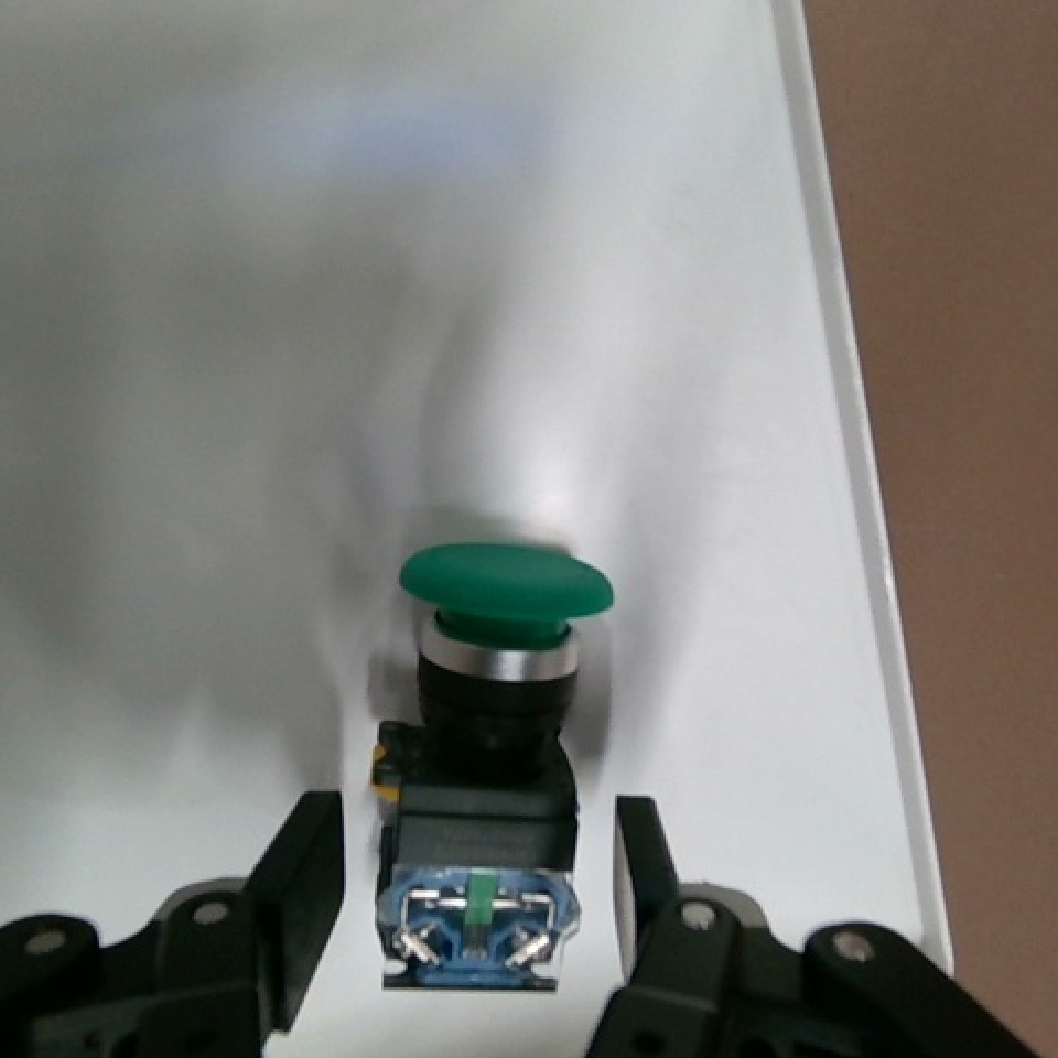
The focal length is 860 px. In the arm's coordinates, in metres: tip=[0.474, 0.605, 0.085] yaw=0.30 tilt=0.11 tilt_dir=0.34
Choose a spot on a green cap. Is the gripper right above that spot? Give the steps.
Green cap: at (512, 596)
Spot straight below the gripper: (482, 842)
Gap right in the picture: about 0.007 m
Gap up in the picture: about 0.048 m
Picture right, in the arm's axes = (cos(yaw), sin(yaw)) = (cos(0.30), sin(0.30)) = (0.955, 0.296)
Picture up, in the arm's axes = (-sin(yaw), cos(yaw)) = (-0.296, 0.955)
Move = gap right * picture right + gap up * picture up = 0.007 * (0.955, 0.296) + 0.048 * (-0.296, 0.955) = (-0.008, 0.048) m
Target = tip + move = (0.474, 0.605) + (-0.008, 0.048) = (0.466, 0.653) m
Length of the move = sqrt((-0.008)^2 + 0.048^2) = 0.049 m
Lined up (within 0.02 m)? 0.049 >= 0.02, so no
